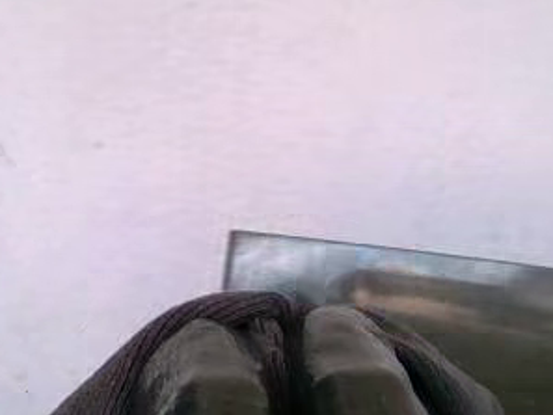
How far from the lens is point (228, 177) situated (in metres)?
0.52

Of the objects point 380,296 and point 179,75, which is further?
point 179,75

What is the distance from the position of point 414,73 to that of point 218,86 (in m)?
0.13

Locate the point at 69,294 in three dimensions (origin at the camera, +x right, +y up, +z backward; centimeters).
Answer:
(-15.0, -6.3, -53.1)

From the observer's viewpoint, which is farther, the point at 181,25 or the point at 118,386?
the point at 181,25

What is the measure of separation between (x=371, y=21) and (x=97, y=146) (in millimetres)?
203

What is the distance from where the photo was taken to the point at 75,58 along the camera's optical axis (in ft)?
1.72

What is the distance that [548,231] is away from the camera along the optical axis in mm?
513

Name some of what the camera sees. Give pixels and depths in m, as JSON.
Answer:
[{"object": "pale wall", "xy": [356, 64], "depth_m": 0.519}]

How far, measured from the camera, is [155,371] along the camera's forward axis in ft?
0.30

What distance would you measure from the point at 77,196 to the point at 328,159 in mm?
178

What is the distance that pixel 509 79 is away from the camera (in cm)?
51.5

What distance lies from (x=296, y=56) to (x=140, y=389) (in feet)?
1.47

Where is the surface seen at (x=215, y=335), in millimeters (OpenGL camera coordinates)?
(-8, -16, -95)

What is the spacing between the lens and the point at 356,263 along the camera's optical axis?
353 millimetres

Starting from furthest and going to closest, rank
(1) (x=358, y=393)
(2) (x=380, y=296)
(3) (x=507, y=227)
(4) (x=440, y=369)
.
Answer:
(3) (x=507, y=227)
(2) (x=380, y=296)
(4) (x=440, y=369)
(1) (x=358, y=393)

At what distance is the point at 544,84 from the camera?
20.26 inches

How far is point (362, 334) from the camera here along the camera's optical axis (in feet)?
0.30
